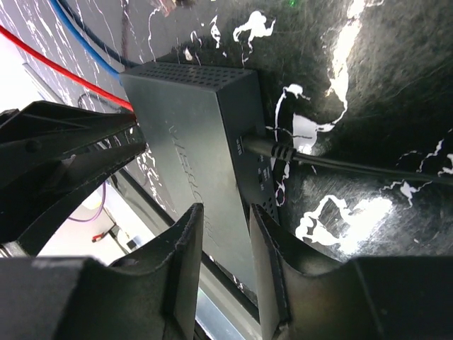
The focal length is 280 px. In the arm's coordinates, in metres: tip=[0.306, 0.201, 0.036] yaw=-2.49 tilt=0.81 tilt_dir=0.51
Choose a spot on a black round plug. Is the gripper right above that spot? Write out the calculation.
Black round plug: pixel (265, 149)
Where the gripper would land: (232, 204)
Offset right in the picture: about 0.014 m
Offset up in the picture: about 0.042 m
Picture right, in the arm's axes = (cos(yaw), sin(yaw)) = (cos(-2.49), sin(-2.49)) = (-0.795, -0.606)
Picture up, in the arm's axes = (-sin(yaw), cos(yaw)) = (0.606, -0.795)
Move = offset right * picture right + offset up * picture up = 0.014 * (-0.795, -0.606) + 0.042 * (0.606, -0.795) = (0.014, -0.042) m
New position = tip + move = (0.306, 0.201) + (0.014, -0.042) = (0.320, 0.159) m
Length of the move = sqrt(0.014^2 + (-0.042)^2) = 0.044 m
Lined up (within 0.02 m)? 0.044 >= 0.02, so no
